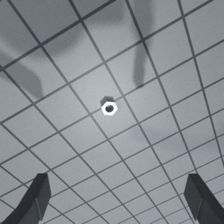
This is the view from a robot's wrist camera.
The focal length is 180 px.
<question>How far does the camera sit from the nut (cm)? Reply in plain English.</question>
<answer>Relative to the camera, the nut sits at a depth of 16.9 cm.</answer>
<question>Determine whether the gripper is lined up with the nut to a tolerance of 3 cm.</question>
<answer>Yes.</answer>
